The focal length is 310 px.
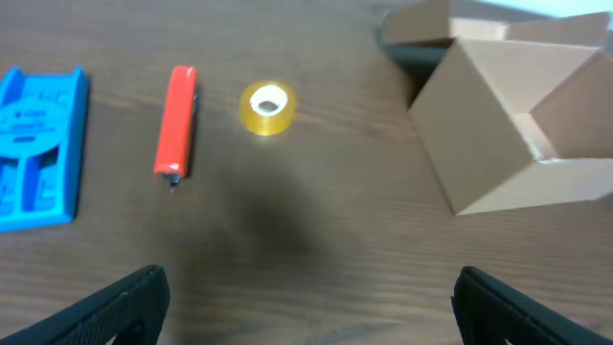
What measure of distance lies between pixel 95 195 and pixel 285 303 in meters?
0.17

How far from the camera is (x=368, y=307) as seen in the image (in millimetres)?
238

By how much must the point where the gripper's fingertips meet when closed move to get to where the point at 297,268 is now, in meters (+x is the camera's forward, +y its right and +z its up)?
(0.146, -0.008, -0.041)

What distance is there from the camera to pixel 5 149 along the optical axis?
0.21m

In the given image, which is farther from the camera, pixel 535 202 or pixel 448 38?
pixel 535 202

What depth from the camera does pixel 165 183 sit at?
0.838 feet

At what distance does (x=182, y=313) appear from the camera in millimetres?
210

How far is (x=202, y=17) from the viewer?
37.5cm

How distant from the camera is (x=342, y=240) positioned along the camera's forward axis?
10.33 inches

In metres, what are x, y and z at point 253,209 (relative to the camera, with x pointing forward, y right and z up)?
(0.260, -0.046, -0.030)

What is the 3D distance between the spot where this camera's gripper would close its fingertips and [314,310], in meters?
0.15

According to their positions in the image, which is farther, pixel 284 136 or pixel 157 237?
pixel 284 136

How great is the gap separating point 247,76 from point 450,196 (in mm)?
245

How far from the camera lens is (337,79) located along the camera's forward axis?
1.209 ft

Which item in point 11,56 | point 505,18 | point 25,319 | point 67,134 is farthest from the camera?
point 505,18

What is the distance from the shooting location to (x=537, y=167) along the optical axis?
22.2 centimetres

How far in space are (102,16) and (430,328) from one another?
1.472 feet

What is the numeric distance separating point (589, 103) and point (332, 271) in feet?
1.08

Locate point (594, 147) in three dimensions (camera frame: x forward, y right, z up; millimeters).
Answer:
(325, 301, 27)

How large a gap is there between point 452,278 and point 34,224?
1.055ft

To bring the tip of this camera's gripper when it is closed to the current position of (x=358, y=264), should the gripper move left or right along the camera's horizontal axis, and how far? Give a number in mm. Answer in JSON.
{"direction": "right", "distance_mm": 41}

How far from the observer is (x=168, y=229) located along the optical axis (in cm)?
23.6

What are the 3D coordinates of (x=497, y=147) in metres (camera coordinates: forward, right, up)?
(0.243, 0.148, 0.020)

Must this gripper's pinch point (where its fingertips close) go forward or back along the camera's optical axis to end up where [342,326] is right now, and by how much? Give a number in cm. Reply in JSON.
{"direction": "forward", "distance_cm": 13.1}

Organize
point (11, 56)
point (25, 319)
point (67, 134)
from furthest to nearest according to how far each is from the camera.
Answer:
point (11, 56) → point (67, 134) → point (25, 319)

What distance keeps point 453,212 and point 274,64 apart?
0.818ft

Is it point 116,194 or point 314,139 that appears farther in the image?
point 314,139
